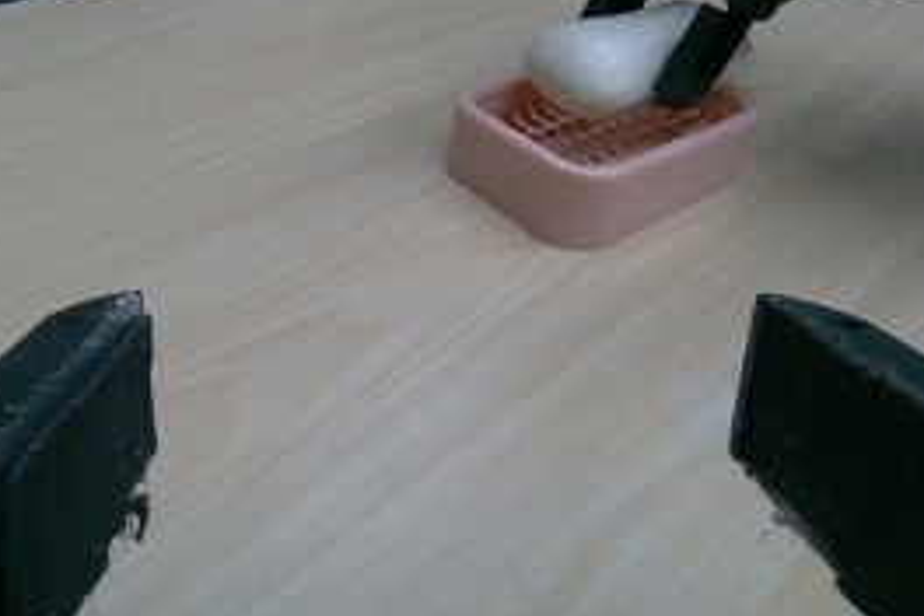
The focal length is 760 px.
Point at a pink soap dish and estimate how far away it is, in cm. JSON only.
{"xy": [582, 176], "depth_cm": 28.1}
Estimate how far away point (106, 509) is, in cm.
8.2
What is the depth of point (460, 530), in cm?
20.3
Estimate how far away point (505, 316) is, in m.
0.268
